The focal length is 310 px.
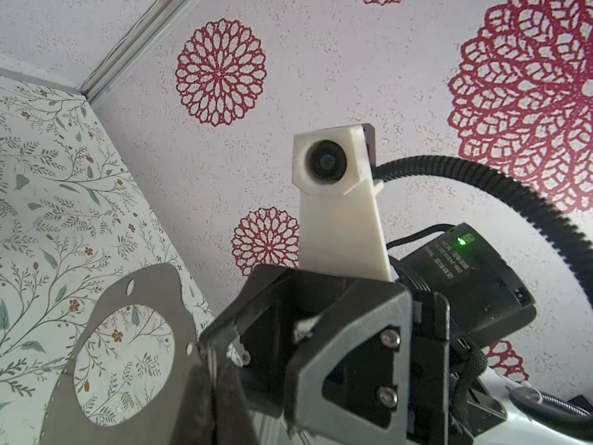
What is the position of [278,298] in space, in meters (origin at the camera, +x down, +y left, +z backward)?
(0.036, 0.011, -0.167)

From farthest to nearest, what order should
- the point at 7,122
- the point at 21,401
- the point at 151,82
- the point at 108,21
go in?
the point at 151,82 > the point at 108,21 > the point at 7,122 > the point at 21,401

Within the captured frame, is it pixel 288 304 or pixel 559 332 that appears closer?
pixel 288 304

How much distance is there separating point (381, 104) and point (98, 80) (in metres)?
0.624

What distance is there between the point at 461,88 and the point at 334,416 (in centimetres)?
64.5

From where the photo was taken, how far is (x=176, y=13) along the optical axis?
2.050ft

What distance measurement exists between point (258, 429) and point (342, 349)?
0.597 metres

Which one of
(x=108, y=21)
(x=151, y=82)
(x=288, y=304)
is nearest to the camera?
(x=288, y=304)

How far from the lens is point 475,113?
64.0 cm

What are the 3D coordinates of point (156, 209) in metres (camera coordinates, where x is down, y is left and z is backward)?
(-0.029, 0.343, -0.717)

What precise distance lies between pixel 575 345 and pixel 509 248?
0.182 m

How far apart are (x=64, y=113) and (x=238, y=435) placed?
2.193 feet

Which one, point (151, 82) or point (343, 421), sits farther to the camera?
point (151, 82)

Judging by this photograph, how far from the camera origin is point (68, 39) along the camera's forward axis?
0.509m

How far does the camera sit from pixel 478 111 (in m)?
0.639

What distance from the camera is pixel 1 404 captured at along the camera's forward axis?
9.64 inches

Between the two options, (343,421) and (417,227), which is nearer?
(343,421)

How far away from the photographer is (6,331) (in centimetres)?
27.3

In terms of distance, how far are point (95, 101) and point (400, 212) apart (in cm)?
72.5

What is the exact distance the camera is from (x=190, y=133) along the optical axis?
681 millimetres

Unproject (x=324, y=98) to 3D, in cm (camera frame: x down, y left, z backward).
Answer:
(-23.4, -4.9, -65.1)

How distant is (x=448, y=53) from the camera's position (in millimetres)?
624

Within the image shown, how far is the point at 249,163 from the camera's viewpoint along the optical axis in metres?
0.684
